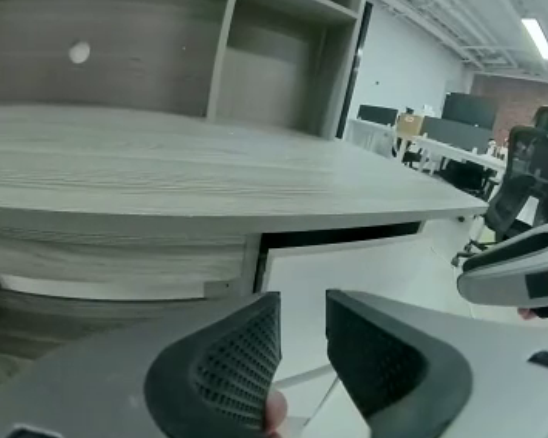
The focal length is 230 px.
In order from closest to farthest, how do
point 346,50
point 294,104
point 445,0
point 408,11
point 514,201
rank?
point 346,50
point 294,104
point 514,201
point 445,0
point 408,11

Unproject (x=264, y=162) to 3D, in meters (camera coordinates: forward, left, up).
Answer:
(0.220, 0.010, 0.054)

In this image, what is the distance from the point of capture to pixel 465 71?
3309mm

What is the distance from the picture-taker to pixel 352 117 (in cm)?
327.7

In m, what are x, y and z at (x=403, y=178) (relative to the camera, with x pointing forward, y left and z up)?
(0.272, -0.169, 0.051)

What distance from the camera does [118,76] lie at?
1.259ft

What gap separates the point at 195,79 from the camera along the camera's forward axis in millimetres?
430

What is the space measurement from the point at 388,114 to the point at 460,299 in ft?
8.05

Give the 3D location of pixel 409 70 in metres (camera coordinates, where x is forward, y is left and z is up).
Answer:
(3.065, -2.302, 2.530)

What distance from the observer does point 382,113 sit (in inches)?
106.46

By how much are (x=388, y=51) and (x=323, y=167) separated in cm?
406.4

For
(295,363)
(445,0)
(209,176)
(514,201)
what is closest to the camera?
(209,176)

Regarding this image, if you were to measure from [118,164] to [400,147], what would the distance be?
2.89 metres

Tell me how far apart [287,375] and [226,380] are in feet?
0.92

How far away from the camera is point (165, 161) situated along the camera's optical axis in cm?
17.4

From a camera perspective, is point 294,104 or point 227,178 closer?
point 227,178

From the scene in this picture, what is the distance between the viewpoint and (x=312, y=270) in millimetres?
191

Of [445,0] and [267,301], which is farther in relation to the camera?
[445,0]

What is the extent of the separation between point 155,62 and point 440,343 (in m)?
0.57

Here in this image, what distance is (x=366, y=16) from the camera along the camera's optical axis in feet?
8.24

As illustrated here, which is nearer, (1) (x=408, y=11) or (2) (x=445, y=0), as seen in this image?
(2) (x=445, y=0)

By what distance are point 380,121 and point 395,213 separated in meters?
3.19

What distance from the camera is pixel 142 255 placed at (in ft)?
0.52
